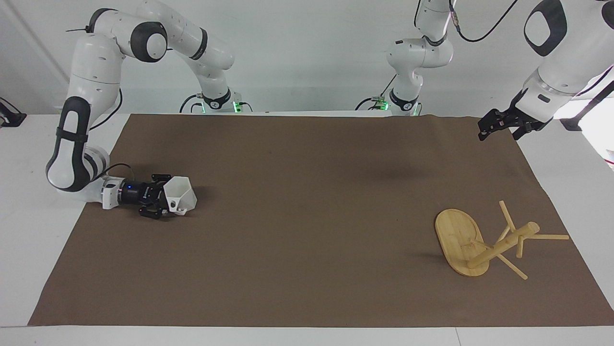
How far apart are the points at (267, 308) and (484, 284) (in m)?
0.63
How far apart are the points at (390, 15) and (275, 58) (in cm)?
66.3
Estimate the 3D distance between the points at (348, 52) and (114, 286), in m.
1.54
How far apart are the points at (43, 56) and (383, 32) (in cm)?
187.4
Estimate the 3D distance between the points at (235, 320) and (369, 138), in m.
0.79
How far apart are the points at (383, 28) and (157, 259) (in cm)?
152.0
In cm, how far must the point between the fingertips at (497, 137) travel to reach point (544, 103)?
20.8
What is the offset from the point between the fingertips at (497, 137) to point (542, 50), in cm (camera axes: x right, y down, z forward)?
-4.8, -14.0, -20.6
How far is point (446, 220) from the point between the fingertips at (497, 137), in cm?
31.7
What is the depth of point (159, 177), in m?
0.97
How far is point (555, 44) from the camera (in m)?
0.54
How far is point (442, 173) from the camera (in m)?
1.08
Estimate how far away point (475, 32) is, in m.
1.62
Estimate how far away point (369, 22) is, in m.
1.56
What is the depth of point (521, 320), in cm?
80.3
